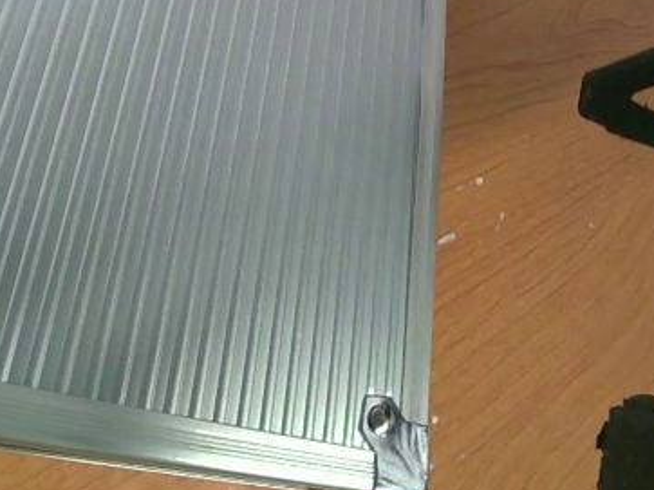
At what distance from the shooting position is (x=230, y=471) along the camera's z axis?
125mm

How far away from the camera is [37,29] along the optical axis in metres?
0.116

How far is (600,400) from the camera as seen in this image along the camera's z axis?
307 mm

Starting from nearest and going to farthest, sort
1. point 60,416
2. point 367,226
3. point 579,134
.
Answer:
point 60,416 → point 367,226 → point 579,134

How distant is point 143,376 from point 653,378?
0.284m

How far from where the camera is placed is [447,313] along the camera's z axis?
0.260 metres

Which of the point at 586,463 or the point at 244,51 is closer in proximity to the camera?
the point at 244,51

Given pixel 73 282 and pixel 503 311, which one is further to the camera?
pixel 503 311

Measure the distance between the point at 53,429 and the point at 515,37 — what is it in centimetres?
28.4

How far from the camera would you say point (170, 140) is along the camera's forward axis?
0.131 metres

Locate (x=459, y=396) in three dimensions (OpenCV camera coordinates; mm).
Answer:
(46, 52, 256)

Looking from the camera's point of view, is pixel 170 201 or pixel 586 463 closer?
pixel 170 201

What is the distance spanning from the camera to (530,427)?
0.275m

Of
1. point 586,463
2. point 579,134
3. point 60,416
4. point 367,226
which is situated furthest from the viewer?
point 579,134

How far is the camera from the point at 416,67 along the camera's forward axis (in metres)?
0.180

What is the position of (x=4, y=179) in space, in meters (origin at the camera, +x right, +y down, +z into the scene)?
(-0.051, -0.010, 0.108)

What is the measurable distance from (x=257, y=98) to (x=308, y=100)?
1.3cm

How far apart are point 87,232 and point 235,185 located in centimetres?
3.3

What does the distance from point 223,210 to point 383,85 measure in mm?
59

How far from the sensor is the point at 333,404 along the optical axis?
142 mm

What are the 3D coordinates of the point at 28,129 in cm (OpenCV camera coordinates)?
(-4.9, -1.9, 11.2)

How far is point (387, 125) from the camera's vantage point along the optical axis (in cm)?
16.9

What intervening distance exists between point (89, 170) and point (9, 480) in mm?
84
